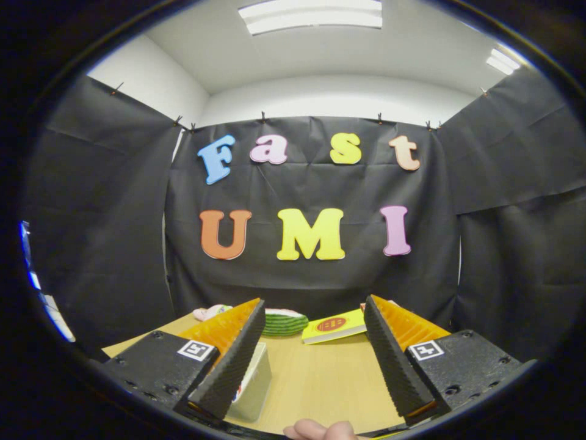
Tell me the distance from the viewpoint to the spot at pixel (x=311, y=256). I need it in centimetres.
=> 108
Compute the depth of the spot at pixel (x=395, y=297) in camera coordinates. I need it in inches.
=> 38
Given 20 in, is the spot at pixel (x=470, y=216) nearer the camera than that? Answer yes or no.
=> No
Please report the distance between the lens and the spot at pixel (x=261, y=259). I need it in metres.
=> 1.11
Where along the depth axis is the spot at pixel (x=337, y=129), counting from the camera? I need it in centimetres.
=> 135
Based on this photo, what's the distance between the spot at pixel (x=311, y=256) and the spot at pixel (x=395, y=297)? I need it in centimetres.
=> 57
